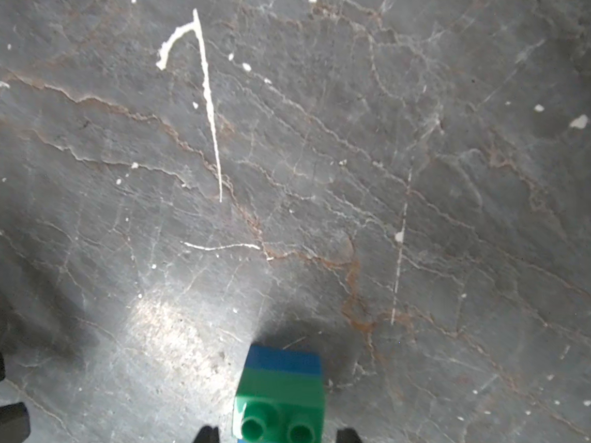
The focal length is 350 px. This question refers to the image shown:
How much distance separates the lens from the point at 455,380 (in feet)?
0.479

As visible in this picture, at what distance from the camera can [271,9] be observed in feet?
0.441

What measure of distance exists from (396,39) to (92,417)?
19.8 cm

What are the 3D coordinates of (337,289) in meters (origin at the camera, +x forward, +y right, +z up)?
(0.144, 0.017, -0.027)

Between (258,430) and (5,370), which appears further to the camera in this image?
(5,370)

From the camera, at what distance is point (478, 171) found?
0.138 meters

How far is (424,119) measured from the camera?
13.7cm

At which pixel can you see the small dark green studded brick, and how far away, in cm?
(279,406), 11.3 cm

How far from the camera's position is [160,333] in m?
0.147

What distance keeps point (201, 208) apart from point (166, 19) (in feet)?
0.222

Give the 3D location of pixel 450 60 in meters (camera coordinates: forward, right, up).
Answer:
(0.135, 0.057, 0.055)

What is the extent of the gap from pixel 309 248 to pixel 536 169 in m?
0.092

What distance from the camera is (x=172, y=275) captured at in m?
0.145

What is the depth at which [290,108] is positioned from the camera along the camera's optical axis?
5.42 inches

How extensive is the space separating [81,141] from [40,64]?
0.103 ft

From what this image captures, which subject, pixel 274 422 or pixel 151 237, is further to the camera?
pixel 151 237

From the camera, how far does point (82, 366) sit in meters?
0.150
